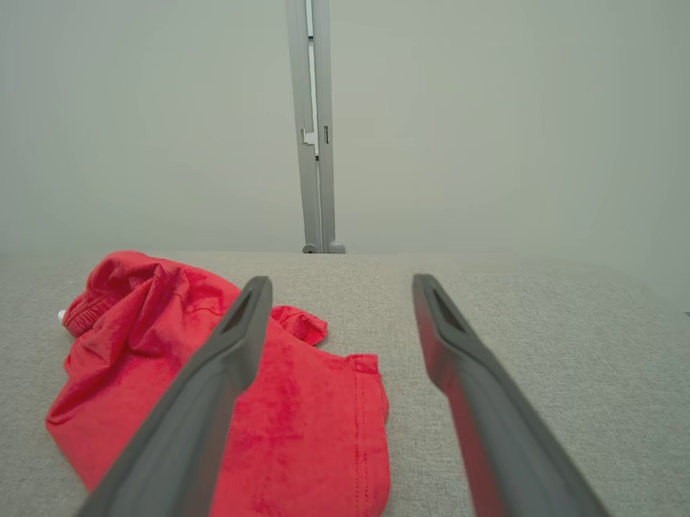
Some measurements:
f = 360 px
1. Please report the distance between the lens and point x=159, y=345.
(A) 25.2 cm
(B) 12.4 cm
(A) 25.2 cm
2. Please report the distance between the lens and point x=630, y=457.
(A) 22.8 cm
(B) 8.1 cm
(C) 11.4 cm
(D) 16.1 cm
(A) 22.8 cm
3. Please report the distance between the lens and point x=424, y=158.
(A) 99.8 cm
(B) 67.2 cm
(B) 67.2 cm
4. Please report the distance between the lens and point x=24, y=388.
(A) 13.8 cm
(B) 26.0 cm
(B) 26.0 cm
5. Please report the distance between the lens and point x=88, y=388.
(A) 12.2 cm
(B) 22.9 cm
(B) 22.9 cm
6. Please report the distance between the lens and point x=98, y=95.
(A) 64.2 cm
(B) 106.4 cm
(A) 64.2 cm
